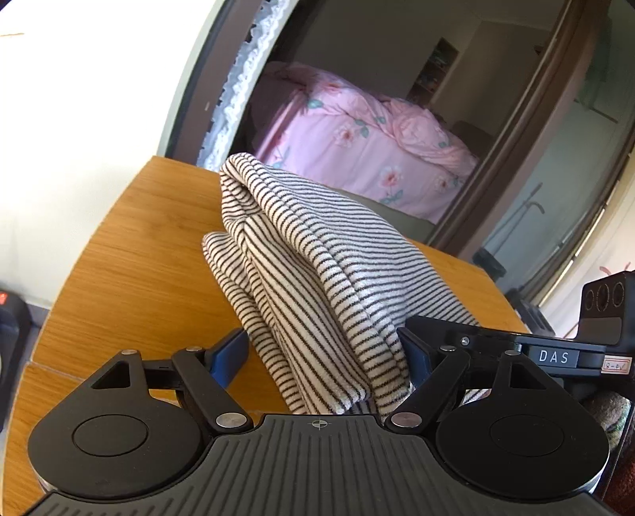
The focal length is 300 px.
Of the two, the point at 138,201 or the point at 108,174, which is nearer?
the point at 138,201

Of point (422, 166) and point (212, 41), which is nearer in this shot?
point (212, 41)

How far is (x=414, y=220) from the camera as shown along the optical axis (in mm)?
1549

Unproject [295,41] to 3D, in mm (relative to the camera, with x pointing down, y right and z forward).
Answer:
(-2417, -251, 2620)

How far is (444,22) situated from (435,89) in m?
0.95

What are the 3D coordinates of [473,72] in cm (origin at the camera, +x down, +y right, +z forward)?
(-224.2, 184.4, 263.6)

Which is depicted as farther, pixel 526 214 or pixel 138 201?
pixel 526 214

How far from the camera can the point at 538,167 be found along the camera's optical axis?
1262 millimetres

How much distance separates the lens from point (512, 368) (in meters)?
0.08

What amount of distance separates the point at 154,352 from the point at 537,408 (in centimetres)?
16.2

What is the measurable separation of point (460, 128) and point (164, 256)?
340.2 centimetres

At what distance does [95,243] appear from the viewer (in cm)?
16.1

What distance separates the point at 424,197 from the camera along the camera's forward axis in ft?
4.71

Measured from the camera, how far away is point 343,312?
12.1cm

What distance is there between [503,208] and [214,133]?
0.85 meters

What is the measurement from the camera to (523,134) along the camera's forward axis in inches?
26.06

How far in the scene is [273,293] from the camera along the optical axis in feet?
0.44

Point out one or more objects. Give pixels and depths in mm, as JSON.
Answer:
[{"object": "wooden tabletop", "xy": [139, 270], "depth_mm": 167}]
